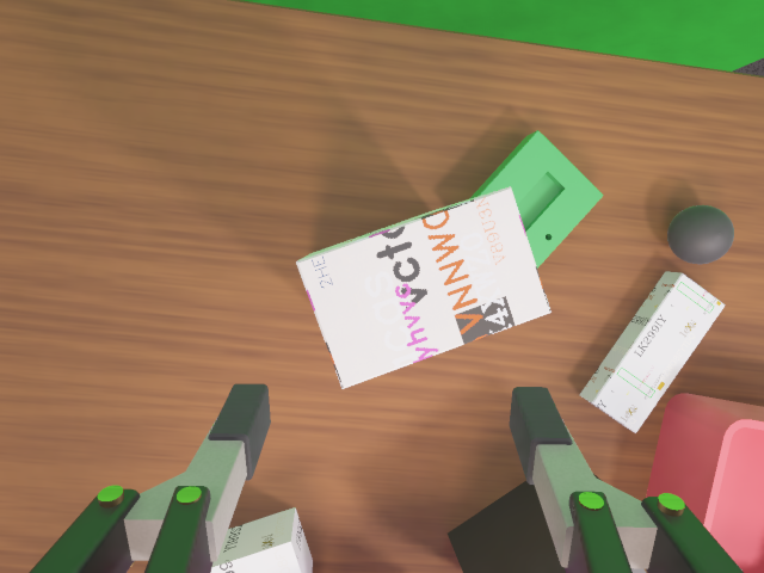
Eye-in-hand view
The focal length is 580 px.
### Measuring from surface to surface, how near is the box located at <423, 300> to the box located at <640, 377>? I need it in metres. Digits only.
0.120

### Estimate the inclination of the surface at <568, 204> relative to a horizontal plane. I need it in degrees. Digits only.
0

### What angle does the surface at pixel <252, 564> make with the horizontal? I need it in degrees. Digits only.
0

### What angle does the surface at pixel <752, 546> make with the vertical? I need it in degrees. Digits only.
90

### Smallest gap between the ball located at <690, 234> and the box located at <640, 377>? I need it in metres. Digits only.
0.008

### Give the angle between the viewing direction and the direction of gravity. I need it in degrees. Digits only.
7

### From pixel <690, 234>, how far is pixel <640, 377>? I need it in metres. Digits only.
0.101

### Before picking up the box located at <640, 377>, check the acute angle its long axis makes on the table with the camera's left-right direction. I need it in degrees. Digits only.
55

